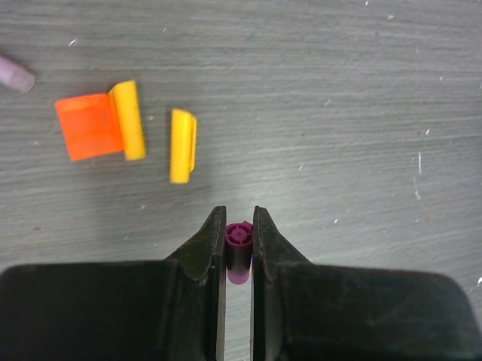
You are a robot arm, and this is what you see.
Work out how long the yellow cap located at <183, 122> is. Use cm. Round it. Return JSON.
Answer:
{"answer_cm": 4}
